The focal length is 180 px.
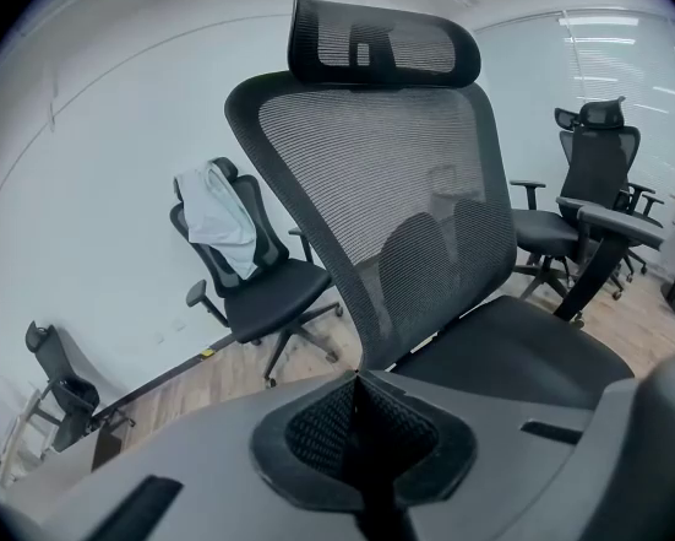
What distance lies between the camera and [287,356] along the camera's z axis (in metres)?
1.05

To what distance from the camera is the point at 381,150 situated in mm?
240

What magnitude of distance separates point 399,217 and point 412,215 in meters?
0.02

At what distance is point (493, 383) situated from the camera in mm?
252

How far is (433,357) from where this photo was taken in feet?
1.19

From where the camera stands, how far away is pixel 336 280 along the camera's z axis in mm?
241

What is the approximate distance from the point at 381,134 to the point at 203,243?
957mm

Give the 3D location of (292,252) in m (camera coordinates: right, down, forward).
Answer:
(-0.291, -0.118, 1.181)

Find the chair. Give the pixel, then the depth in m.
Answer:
[379,184], 0.247 m

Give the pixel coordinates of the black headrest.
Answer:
[384,39]

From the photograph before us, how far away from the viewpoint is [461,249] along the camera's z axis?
303 mm

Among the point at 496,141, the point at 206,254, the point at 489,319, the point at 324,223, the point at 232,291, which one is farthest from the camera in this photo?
the point at 232,291

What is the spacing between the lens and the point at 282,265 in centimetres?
109.2

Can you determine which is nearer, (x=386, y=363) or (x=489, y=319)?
(x=386, y=363)

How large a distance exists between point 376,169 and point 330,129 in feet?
0.28

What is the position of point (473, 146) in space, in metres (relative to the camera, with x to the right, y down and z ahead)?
(0.258, -0.247, 0.271)

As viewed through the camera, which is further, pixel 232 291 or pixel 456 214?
pixel 232 291

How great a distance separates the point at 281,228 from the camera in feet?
3.67

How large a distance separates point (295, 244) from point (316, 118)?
99.4cm
